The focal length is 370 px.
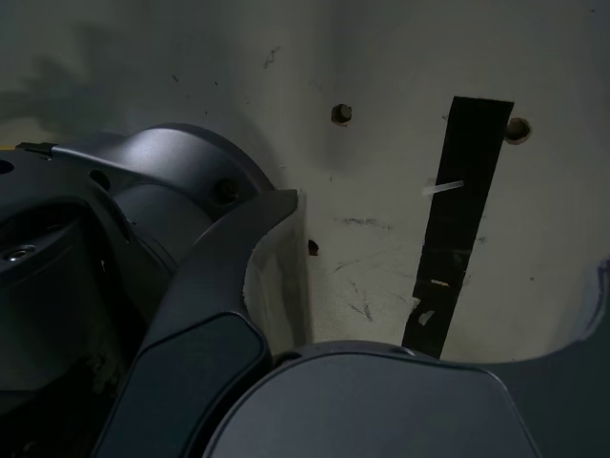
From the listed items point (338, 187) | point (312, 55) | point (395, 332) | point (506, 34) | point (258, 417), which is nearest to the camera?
point (258, 417)

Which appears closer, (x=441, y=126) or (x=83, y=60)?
(x=441, y=126)

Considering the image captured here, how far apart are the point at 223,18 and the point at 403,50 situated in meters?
0.073

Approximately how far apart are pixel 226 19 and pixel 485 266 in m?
0.150

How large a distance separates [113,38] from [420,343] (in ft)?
0.687

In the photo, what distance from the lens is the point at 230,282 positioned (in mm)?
81

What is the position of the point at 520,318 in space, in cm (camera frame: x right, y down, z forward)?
(9.9, 4.0, 16.8)

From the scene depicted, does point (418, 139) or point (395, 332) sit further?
point (395, 332)

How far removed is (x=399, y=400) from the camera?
0.054m

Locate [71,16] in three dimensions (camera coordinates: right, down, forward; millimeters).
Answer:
(-106, -98, 170)

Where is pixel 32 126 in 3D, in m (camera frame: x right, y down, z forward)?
(-0.154, -0.059, 0.211)

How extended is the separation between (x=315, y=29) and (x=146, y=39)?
0.079 metres

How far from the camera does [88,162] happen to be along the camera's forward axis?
0.171 m

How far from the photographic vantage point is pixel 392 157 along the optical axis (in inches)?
6.01

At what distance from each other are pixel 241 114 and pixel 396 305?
0.119 meters

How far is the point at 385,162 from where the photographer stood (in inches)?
6.08

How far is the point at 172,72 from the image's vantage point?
167 mm

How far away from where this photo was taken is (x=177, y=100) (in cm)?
17.3

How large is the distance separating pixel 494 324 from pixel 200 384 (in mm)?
156

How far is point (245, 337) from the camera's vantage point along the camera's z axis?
0.225ft

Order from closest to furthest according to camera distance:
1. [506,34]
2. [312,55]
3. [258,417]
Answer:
[258,417], [506,34], [312,55]

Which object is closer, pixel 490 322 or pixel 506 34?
pixel 506 34

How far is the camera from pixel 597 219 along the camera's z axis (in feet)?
0.454
